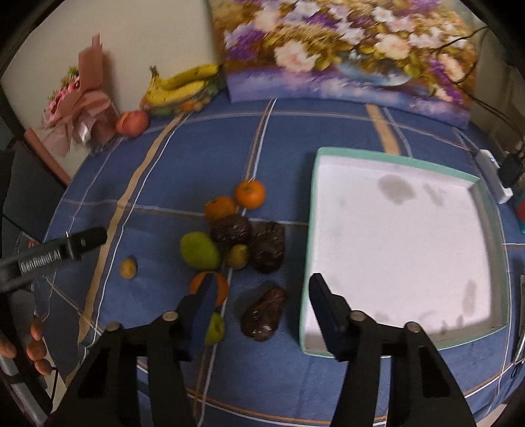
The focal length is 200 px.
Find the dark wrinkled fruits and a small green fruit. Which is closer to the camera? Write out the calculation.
Dark wrinkled fruits: pixel (267, 245), depth: about 18.8 cm
Small green fruit: pixel (214, 328), depth: about 15.9 cm
Depths: 15.9 < 18.8
Answer: small green fruit
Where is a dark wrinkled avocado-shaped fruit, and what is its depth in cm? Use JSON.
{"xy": [262, 315], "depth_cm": 16.1}
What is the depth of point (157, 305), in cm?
20.4
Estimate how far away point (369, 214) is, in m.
0.21
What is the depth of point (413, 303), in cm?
15.4
